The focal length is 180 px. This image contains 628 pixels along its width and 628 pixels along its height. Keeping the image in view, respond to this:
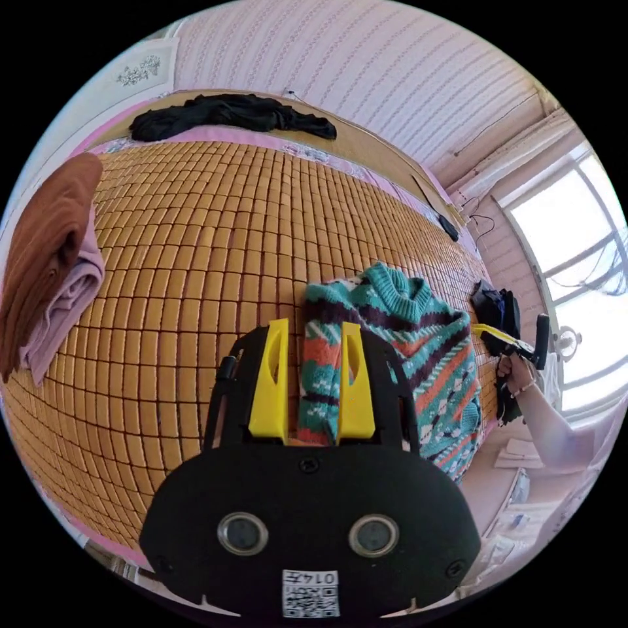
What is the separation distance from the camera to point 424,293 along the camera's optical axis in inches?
14.90

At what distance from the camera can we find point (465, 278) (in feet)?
2.082

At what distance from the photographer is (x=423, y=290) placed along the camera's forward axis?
14.83 inches

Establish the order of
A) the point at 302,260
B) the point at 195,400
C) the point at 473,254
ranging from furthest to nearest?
the point at 473,254
the point at 302,260
the point at 195,400

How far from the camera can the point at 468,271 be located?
2.258 ft

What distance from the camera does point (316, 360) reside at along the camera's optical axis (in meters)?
0.206

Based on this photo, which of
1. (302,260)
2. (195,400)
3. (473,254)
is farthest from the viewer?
(473,254)

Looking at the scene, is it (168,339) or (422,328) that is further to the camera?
(422,328)

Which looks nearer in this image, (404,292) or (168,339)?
(168,339)

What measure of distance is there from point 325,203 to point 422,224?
0.449 meters

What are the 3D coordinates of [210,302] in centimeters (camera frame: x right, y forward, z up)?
(-13.4, 20.8, 2.2)

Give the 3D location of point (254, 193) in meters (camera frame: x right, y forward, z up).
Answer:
(-0.119, 0.289, 0.239)

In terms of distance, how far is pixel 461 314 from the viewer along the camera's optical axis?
0.407 m

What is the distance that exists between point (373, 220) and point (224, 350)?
450 mm

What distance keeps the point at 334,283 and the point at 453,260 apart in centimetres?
67.0

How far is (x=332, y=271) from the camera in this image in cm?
30.5

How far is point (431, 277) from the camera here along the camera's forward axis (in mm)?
466

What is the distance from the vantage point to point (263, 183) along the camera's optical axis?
0.305m

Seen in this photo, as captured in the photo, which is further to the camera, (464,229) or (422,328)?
(464,229)

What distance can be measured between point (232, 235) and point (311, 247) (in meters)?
0.133

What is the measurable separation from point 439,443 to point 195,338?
49.9cm

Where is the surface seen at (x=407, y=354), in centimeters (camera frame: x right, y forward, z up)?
(16.5, 31.1, -6.4)

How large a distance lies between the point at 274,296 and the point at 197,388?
15.2cm
